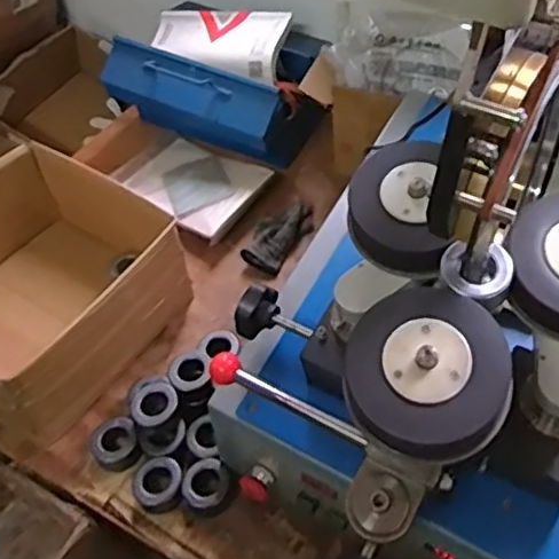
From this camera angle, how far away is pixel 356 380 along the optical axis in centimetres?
55.5

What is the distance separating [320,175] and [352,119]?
188mm

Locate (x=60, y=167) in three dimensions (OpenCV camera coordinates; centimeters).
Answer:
(-33.5, -17.7, 108.4)

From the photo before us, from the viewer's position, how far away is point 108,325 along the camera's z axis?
3.124 ft

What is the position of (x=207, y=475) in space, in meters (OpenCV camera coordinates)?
(-0.086, 0.245, 0.919)

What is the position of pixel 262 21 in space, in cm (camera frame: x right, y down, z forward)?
(-3.0, -46.4, 118.3)

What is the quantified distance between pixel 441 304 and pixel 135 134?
923mm

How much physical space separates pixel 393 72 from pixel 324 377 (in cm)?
54.0

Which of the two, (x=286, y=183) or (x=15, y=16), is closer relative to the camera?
(x=286, y=183)

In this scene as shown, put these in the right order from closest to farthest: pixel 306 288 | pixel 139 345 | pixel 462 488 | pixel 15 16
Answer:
pixel 462 488, pixel 306 288, pixel 139 345, pixel 15 16

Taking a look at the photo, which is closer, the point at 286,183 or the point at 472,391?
the point at 472,391

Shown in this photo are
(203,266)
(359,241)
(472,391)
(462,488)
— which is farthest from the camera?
(203,266)

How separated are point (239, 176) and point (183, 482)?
1.725 feet

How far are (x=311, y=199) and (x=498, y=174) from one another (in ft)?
2.315

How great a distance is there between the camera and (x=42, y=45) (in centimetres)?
151.7

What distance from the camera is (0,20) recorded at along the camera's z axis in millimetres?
1387

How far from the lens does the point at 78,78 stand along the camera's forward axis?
1620 millimetres

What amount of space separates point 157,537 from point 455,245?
564 mm

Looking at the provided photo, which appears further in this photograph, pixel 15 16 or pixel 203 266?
pixel 15 16

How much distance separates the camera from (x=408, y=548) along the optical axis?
2.516ft

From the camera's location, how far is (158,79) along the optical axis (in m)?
1.181

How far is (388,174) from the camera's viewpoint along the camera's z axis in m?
0.645

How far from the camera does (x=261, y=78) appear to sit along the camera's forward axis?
1.136 meters
